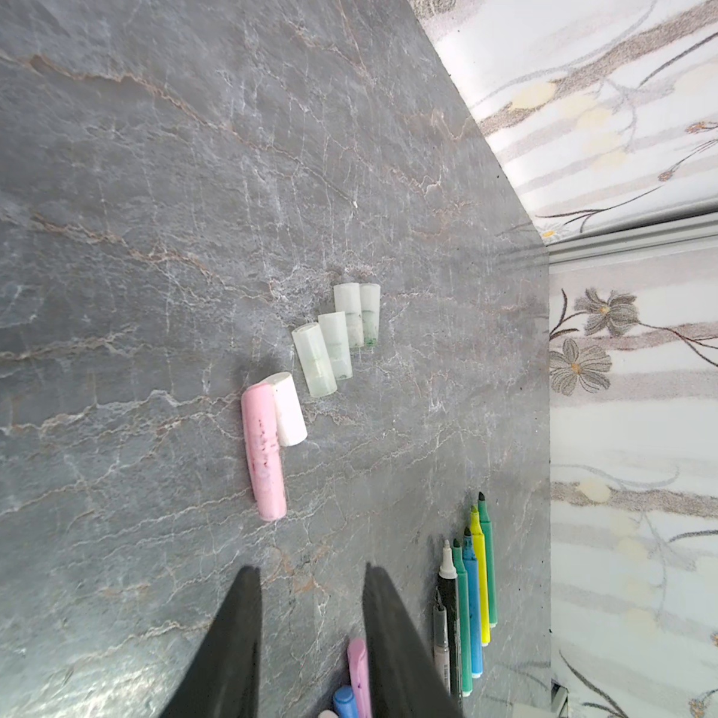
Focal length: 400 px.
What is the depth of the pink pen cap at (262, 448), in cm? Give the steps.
Physical size ~ 5.9 cm
Edges: (255, 384), (270, 520)
Size in pixels = sqrt((270 - 255)**2 + (520 - 384)**2) = 137 px
Distance from the camera = focal length * physical size / size in pixels = 400 * 5.9 / 137 = 17.2 cm
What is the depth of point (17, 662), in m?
0.12
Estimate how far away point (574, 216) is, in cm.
70.2
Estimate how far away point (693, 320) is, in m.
0.66
